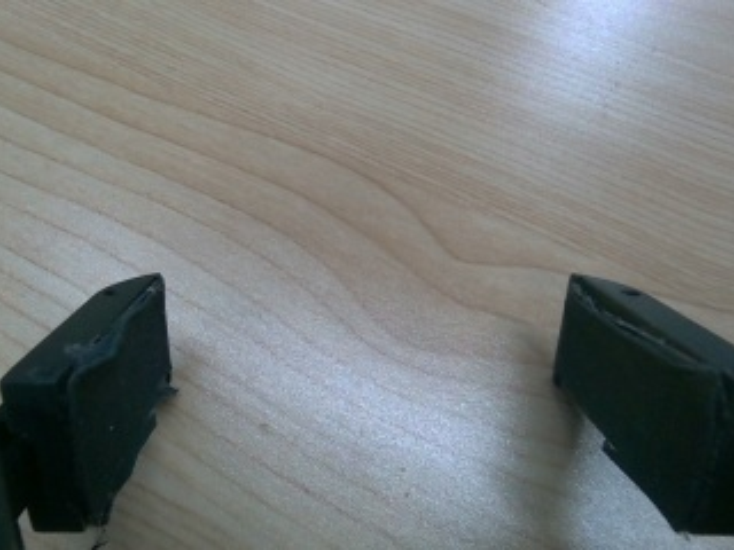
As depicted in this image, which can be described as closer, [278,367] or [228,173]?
[278,367]

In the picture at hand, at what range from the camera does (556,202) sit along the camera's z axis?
0.131 m

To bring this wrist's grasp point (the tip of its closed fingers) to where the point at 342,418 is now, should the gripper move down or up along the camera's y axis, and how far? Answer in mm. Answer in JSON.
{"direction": "down", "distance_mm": 23}

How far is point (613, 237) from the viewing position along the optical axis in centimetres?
12.8

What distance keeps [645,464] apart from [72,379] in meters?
0.077

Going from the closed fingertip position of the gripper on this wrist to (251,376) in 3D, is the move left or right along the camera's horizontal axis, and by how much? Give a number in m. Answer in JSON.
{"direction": "left", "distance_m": 0.023}

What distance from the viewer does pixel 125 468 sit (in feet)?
0.226

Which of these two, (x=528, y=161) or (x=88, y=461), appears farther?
(x=528, y=161)

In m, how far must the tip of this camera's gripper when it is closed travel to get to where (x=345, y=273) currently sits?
0.008

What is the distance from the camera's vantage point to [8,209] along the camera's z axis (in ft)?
0.380

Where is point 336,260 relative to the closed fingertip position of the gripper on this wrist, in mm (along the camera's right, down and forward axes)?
(-6, -10, 5)

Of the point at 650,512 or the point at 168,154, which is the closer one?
the point at 650,512

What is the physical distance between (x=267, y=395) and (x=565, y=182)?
0.093m

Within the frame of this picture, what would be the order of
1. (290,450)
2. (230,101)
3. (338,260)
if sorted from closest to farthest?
(290,450) < (338,260) < (230,101)

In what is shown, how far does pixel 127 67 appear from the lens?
0.467 ft

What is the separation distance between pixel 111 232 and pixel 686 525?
121 mm

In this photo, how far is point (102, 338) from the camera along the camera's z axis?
2.56 inches

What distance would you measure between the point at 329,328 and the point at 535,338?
0.045m

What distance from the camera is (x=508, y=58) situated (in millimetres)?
155

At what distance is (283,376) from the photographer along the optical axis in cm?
10.4

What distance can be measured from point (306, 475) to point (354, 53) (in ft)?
0.394

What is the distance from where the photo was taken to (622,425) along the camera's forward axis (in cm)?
7.7

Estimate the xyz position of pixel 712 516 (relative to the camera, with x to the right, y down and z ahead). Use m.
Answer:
(0.042, 0.030, 0.066)

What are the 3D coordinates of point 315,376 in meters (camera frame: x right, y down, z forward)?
(-0.011, 0.021, 0.105)

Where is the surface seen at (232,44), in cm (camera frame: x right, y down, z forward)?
(-4.1, -7.1, 15.0)

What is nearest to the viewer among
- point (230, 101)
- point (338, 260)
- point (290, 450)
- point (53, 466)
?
point (53, 466)

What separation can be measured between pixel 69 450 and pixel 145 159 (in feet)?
0.294
